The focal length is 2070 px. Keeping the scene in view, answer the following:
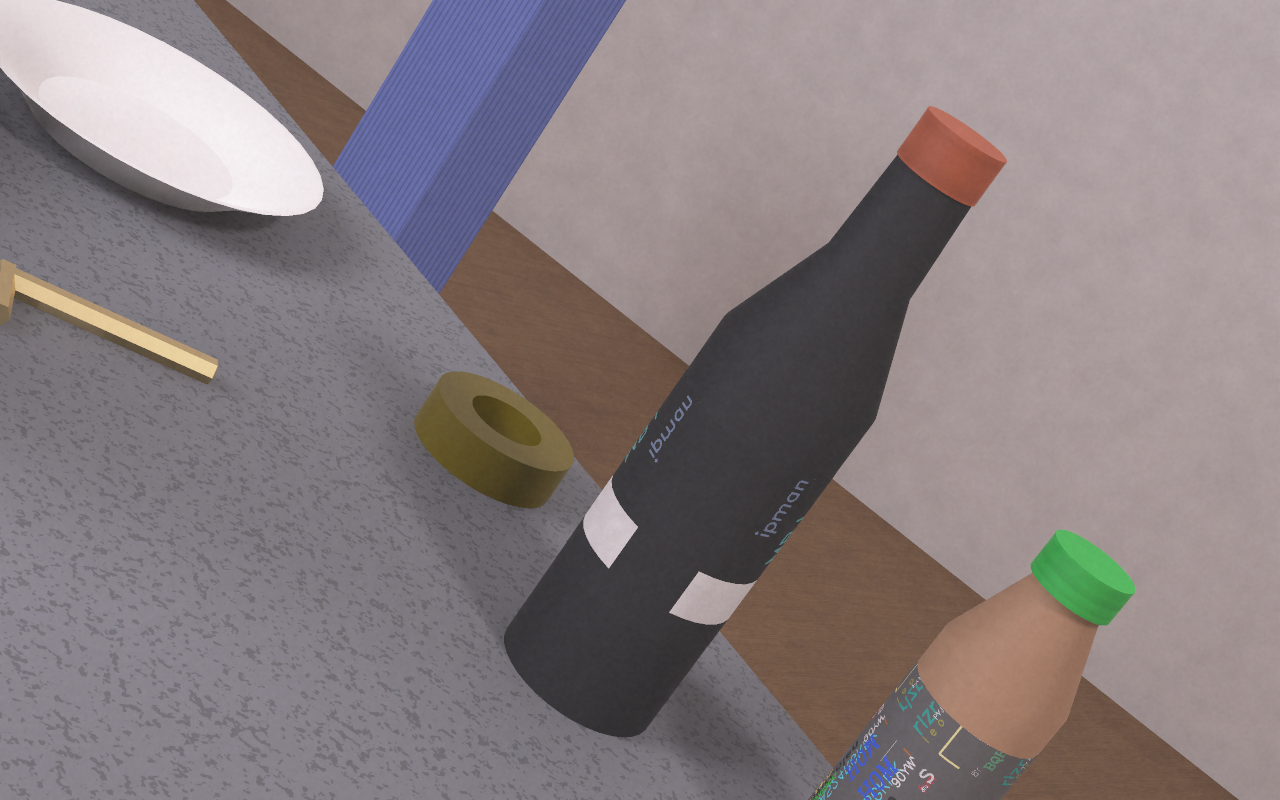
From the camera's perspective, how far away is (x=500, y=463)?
796 mm

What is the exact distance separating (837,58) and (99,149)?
9.682 ft

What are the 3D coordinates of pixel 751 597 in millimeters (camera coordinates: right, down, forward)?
(168, 297, 3116)

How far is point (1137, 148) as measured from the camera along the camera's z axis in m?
3.505

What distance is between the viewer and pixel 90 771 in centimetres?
53.0

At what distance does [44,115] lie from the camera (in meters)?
0.825

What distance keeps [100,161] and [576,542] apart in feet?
0.915

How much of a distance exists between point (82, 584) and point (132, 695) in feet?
0.152

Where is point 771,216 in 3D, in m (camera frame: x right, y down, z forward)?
(0.238, -0.332, 3.749)

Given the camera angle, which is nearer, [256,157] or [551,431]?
[551,431]

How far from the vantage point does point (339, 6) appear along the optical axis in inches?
157.19

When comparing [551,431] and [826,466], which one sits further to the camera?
[551,431]

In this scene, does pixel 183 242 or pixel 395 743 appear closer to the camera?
pixel 395 743

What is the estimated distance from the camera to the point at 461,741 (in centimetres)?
64.4

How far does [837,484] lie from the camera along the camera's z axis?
377.2 cm

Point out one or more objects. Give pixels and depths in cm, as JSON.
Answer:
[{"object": "bottle", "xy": [741, 448], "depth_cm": 65.7}]

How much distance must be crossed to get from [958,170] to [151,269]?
1.080ft

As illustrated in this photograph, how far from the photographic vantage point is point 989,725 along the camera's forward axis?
0.634 meters
